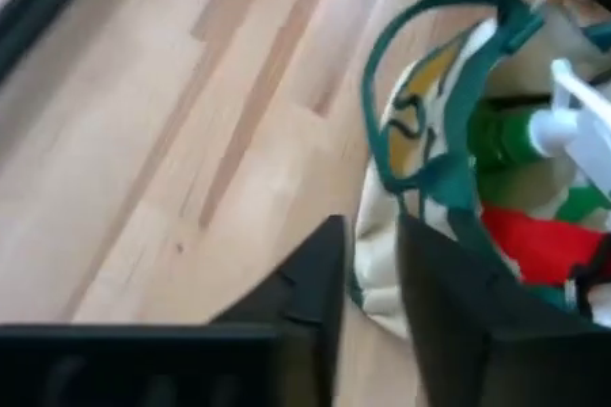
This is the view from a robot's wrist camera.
Moving forward 20 centimeters along where it's aimed, does the hand stay short of the green spray bottle at (575, 143)? (Y/N) N.
Must the jaws be moved left so they line up with the green spray bottle at (575, 143)? (Y/N) N.
